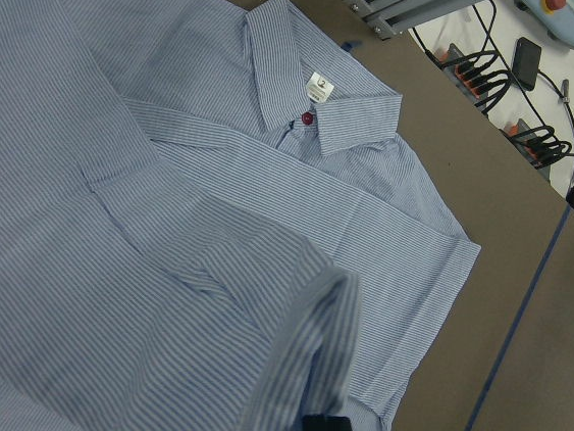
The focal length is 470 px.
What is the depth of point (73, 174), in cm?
33.8
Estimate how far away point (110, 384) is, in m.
0.270
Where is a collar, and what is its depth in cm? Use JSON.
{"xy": [359, 114], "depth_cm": 47.4}
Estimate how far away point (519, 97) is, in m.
0.742
